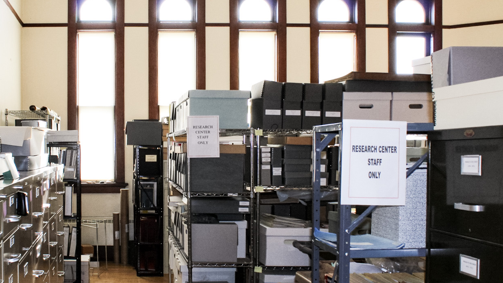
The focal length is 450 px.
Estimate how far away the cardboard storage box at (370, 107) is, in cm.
356.1
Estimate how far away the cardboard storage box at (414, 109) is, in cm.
357.2
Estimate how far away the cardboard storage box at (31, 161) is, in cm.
284.2
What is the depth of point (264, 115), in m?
3.48
